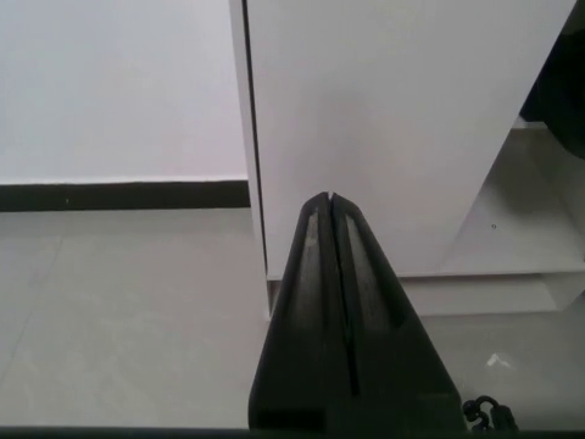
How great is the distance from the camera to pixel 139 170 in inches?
25.90

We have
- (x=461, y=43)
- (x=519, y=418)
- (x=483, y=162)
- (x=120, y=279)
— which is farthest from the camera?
(x=120, y=279)

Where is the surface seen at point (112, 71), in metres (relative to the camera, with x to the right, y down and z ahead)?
(-0.242, -0.199, 0.538)

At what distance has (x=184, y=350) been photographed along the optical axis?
22.07 inches

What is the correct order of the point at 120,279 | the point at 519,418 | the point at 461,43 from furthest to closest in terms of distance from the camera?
the point at 120,279 → the point at 519,418 → the point at 461,43

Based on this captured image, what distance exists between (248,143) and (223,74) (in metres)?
0.256

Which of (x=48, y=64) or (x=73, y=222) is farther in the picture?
(x=73, y=222)

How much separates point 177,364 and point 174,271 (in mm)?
149

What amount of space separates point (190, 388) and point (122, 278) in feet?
0.692

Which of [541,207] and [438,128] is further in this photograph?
[541,207]

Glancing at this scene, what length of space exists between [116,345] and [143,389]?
0.078 m

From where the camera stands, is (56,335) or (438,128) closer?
(438,128)

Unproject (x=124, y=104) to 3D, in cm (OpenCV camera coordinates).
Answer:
(-24.1, -16.5, 57.3)

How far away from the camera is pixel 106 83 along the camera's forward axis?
21.65 inches

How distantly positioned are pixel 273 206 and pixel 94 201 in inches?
17.20

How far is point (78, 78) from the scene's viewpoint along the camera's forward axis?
1.782ft

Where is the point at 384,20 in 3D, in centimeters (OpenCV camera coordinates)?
(6.1, -13.3, 26.7)

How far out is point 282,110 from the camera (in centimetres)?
31.3

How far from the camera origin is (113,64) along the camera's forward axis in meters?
0.531

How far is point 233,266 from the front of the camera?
0.643 metres

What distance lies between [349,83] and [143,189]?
1.584ft

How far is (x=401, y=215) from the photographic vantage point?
413 mm

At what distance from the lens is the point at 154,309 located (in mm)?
597
